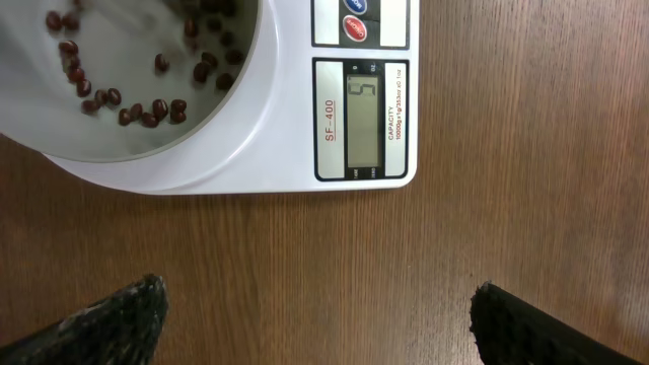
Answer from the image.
Q1. Say how far the tool tip is from the small white digital kitchen scale located at (309, 131).
1. 5.0cm 2. 10.9cm
A1. 2

